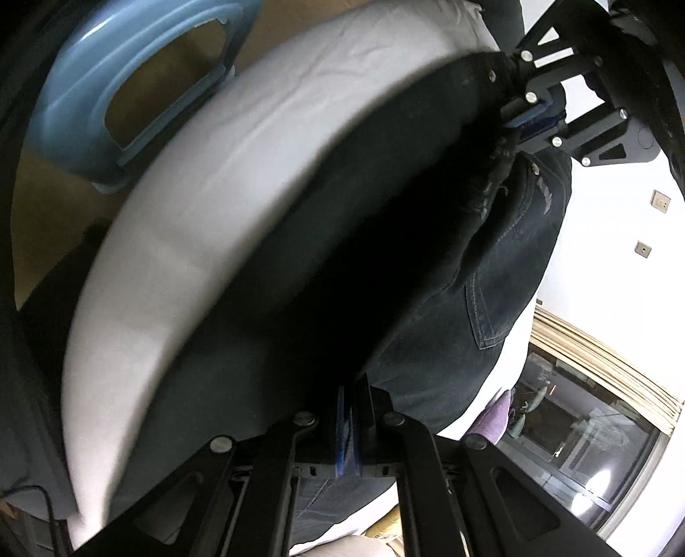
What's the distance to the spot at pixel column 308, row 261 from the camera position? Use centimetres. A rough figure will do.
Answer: Maybe 10 cm.
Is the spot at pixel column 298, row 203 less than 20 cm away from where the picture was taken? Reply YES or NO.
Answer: YES
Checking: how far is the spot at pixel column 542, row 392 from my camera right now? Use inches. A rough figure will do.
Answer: I'd say 89 in.
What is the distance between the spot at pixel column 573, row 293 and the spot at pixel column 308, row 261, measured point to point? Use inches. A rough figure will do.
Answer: About 88 in apart.
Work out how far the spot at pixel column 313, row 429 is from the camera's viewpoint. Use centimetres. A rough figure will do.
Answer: Close to 7 cm.
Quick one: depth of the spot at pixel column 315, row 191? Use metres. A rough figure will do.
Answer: 0.09 m from the camera.
